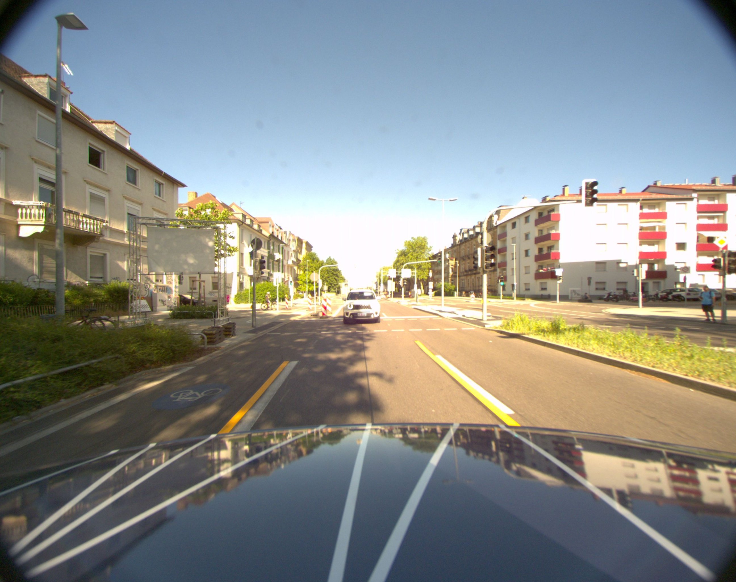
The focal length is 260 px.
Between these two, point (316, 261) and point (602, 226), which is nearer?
point (602, 226)

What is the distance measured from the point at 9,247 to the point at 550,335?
23011mm

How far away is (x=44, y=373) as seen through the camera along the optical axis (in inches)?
164

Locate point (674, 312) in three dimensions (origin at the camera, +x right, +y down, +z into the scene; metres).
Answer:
(21.38, 1.31, 18.10)

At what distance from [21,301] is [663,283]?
203 feet

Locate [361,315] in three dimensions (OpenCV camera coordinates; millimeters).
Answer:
(-344, 985, 11916)

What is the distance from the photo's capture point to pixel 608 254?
3656 centimetres

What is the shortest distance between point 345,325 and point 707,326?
56.8 ft

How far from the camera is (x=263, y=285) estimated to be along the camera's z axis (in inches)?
1463

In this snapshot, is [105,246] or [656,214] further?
[656,214]

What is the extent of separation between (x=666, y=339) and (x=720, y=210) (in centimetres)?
4946

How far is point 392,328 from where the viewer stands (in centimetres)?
1152

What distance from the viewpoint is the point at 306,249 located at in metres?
76.4

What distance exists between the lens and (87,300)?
14.2m

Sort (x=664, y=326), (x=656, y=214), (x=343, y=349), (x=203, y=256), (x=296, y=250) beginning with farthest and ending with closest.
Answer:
(x=296, y=250) > (x=656, y=214) > (x=664, y=326) > (x=203, y=256) > (x=343, y=349)

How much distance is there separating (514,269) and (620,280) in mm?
13784

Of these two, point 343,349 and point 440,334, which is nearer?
point 343,349

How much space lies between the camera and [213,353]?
24.5 ft

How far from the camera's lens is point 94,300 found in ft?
47.7

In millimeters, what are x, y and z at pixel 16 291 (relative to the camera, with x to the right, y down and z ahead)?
(-14958, -89, 10943)

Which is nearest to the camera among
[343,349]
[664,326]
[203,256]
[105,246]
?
[343,349]

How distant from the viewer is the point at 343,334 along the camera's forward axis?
1016 cm

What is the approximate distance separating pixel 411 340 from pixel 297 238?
6680 cm
